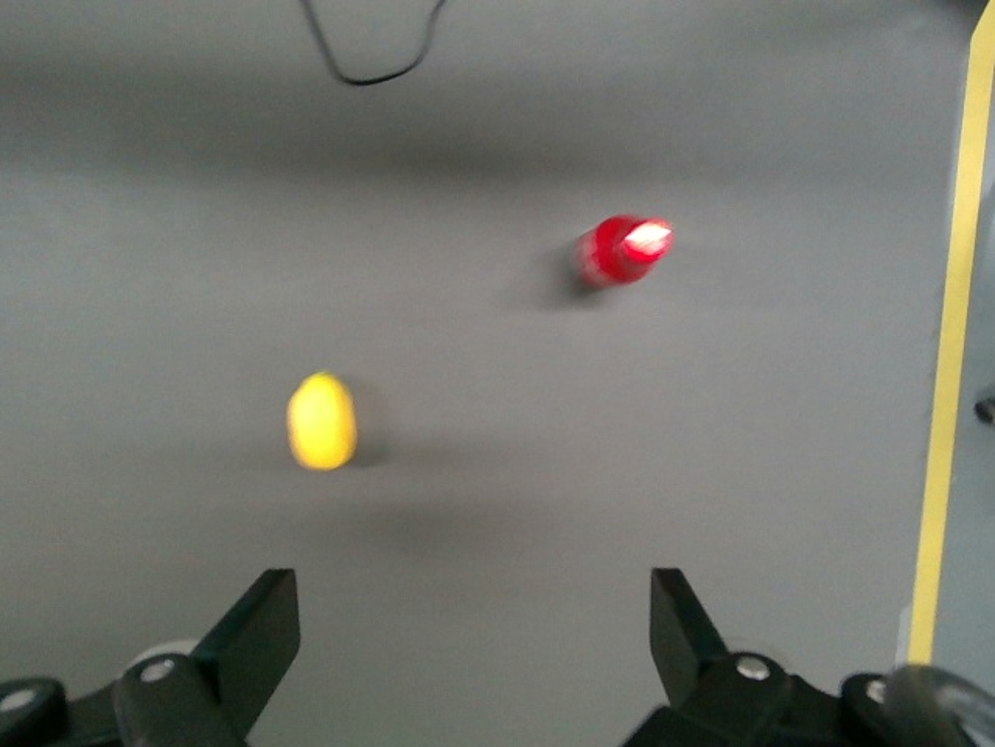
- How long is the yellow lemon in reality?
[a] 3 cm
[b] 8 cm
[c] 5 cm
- [b]
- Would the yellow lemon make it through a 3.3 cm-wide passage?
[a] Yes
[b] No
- [b]
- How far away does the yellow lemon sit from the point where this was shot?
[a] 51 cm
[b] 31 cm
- [a]
